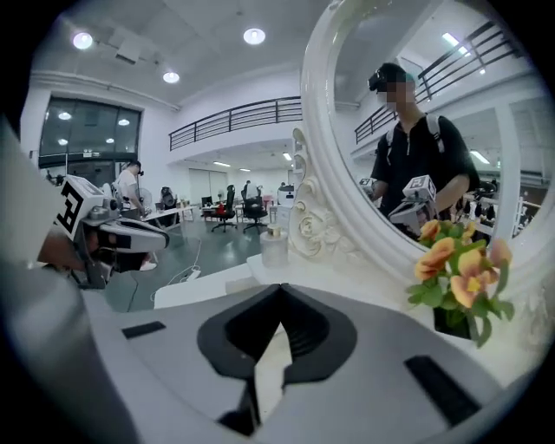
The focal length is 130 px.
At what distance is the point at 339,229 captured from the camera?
245 mm

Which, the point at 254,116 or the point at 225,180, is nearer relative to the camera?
the point at 254,116

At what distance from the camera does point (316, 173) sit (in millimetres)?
254

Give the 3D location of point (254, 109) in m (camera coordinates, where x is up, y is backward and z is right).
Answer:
(3.224, -3.094, -0.778)

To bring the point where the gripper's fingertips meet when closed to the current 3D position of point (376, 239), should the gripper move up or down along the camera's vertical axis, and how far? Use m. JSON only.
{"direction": "up", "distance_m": 0.024}

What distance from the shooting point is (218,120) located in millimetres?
3328

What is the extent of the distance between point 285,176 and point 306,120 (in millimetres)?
4814

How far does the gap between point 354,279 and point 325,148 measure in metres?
0.258

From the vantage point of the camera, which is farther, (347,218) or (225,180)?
(225,180)

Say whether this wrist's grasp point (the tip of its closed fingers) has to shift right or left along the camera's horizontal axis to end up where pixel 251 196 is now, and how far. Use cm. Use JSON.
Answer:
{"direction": "left", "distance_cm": 73.0}

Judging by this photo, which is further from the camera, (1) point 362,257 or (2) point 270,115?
(2) point 270,115

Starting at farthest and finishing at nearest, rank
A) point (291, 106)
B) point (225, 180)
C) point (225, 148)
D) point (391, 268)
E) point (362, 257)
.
1. point (225, 180)
2. point (225, 148)
3. point (291, 106)
4. point (362, 257)
5. point (391, 268)

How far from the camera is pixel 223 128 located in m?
3.377

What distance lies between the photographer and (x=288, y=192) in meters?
2.687

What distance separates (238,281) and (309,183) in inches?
11.10

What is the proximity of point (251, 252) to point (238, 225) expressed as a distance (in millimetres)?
1790

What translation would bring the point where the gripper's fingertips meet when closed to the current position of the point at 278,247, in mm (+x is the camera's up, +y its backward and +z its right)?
(-5, -180, 1)

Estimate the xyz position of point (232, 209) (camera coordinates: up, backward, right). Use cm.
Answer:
(30.0, -323.4, -124.0)

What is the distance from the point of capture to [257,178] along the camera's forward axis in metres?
4.964

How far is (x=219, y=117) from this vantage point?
3289 mm

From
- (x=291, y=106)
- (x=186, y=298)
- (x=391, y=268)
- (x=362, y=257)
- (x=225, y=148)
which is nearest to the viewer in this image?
(x=391, y=268)

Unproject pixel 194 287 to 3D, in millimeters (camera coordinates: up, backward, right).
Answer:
(-201, -332, -263)

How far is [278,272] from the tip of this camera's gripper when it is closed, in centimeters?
18.9

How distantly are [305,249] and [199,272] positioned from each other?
176.5 cm

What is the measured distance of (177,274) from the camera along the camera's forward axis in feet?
4.774

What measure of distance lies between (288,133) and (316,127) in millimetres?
3627

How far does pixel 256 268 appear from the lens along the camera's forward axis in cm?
30.2
